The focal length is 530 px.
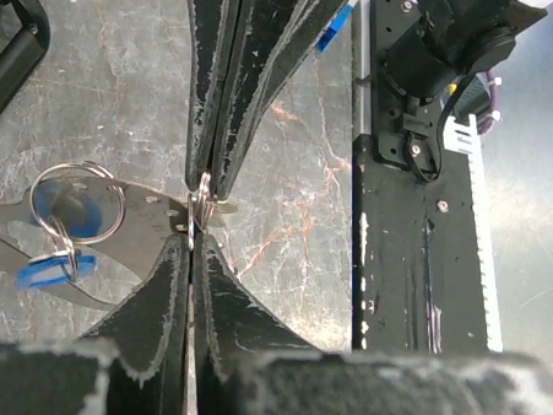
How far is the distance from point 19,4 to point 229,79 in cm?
31.7

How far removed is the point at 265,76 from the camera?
0.410 ft

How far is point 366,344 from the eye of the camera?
421 mm

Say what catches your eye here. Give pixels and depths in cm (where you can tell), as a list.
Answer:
- round split ring [76, 204]
- blue tag [53, 270]
- black base rail [419, 251]: 47.1 cm

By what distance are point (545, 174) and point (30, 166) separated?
19.03 inches

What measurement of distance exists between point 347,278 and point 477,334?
118 mm

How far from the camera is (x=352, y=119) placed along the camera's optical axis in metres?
0.506

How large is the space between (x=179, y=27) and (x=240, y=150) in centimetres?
35.8

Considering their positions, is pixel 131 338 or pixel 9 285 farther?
pixel 9 285

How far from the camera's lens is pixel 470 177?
52.2cm

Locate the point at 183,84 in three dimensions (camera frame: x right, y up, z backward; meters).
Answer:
(-0.079, 0.104, -0.438)

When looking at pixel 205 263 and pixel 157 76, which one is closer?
pixel 205 263

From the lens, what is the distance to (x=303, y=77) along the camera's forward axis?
490 mm

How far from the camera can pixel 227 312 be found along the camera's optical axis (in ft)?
0.302

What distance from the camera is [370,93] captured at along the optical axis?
512mm

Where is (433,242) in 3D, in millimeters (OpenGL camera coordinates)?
(131, -29, -477)

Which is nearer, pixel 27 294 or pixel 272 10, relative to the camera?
pixel 272 10

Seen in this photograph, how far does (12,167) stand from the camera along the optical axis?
1.168 feet
